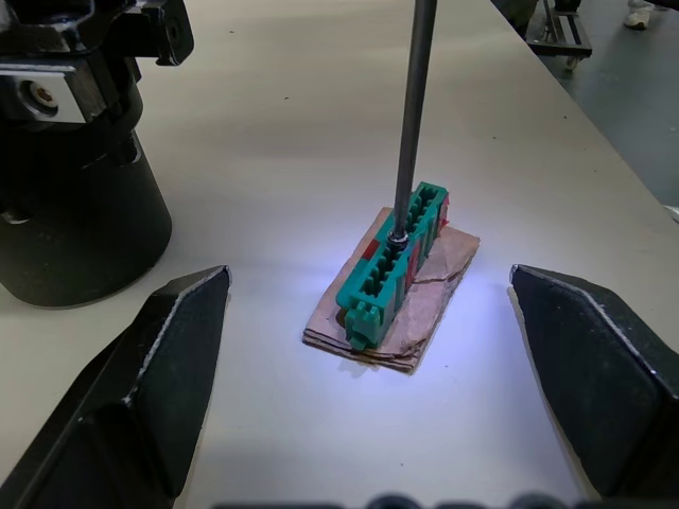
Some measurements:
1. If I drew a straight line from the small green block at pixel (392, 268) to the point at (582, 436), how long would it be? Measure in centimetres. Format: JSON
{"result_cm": 4.8}
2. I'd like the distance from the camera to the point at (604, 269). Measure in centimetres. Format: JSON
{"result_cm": 10.5}
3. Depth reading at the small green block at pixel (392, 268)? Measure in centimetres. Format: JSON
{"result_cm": 9.3}
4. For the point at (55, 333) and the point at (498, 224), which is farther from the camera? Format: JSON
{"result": "point at (498, 224)"}
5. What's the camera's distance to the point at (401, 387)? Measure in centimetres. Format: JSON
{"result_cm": 8.9}
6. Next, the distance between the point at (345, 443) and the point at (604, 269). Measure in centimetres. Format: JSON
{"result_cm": 7.8}
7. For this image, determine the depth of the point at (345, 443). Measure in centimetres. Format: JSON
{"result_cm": 8.0}
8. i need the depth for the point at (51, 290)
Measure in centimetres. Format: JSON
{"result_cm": 10.0}
